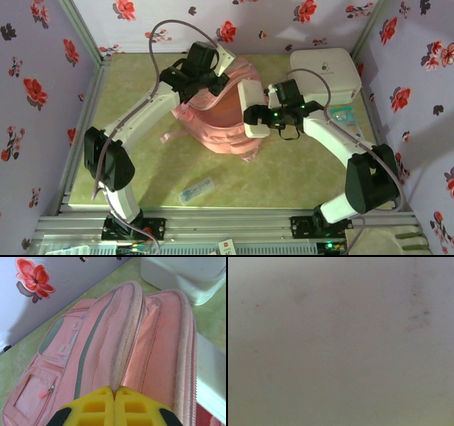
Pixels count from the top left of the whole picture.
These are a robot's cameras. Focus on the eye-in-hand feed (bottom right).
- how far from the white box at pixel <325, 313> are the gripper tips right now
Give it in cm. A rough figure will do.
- ~5 centimeters
